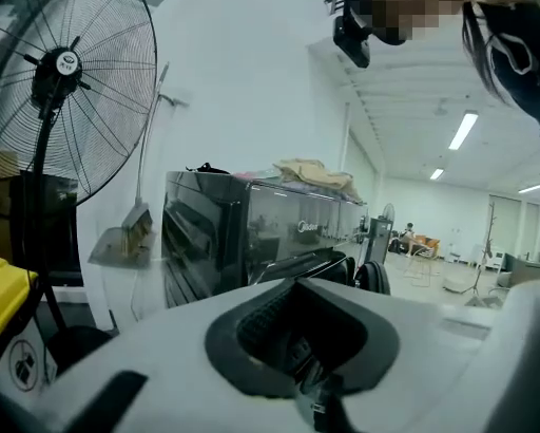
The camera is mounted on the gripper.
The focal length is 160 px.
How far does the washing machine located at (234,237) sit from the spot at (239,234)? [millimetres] ~9 millimetres
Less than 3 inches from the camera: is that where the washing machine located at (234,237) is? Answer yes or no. No
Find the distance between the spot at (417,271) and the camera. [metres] ~2.569 metres
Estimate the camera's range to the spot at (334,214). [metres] ~0.278 metres
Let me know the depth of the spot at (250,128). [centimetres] ~95.6 centimetres
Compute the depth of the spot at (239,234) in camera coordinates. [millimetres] ~162 millimetres
